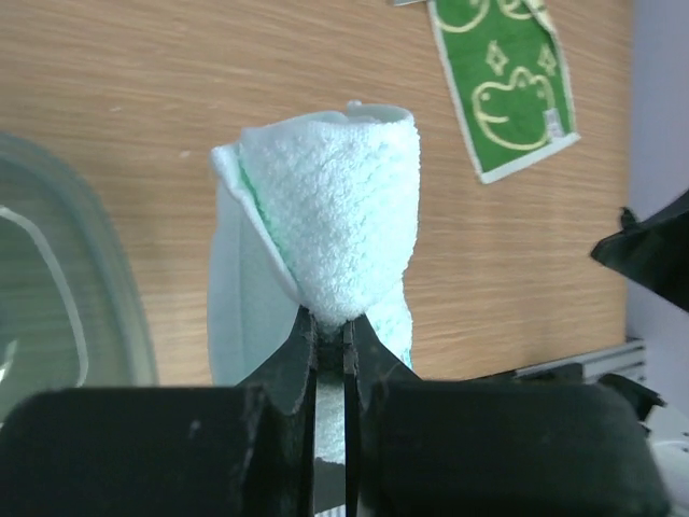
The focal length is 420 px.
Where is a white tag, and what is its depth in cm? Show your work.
Position in the image: (553, 124)
Edge pixels: (549, 109), (557, 138)
Size in pixels = sqrt((557 - 549)^2 + (138 - 109)^2) = 30 px
Actual size: about 4.6 cm
Depth = focal length * actual size / size in pixels = 420 * 4.6 / 30 = 64.4 cm
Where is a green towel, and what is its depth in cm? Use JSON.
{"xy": [501, 53], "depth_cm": 58.4}
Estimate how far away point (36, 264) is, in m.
0.328
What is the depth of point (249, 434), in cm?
3.1
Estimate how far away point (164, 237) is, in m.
0.375
